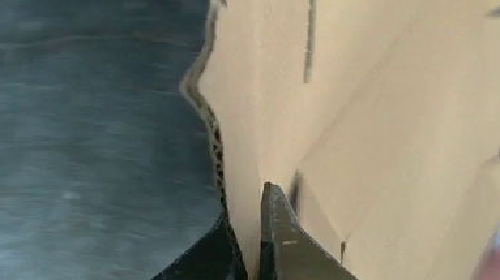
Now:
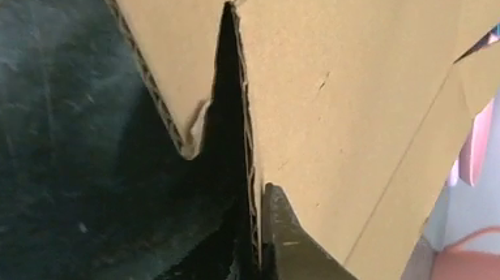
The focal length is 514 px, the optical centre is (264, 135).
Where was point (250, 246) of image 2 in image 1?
on the gripper
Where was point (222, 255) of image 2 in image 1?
on the gripper
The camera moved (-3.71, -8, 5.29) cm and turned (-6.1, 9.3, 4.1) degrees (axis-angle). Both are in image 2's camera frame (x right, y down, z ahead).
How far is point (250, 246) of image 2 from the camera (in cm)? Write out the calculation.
In image 1: it moves with the camera, so can't triangulate
Depth ≈ 9.9 cm
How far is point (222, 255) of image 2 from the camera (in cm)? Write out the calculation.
In image 1: it moves with the camera, so can't triangulate
Depth ≈ 9.4 cm
